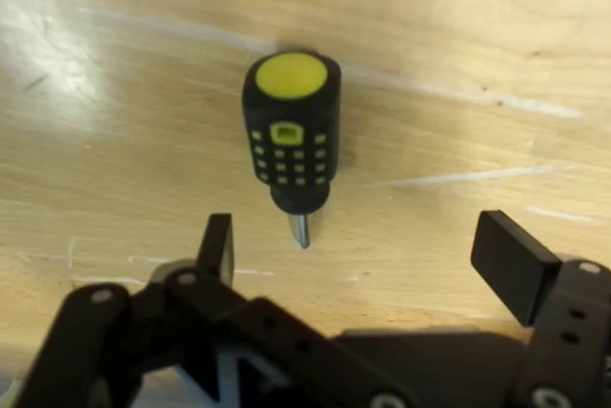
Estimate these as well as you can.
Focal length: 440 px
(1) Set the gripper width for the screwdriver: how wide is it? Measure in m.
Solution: 0.030 metres
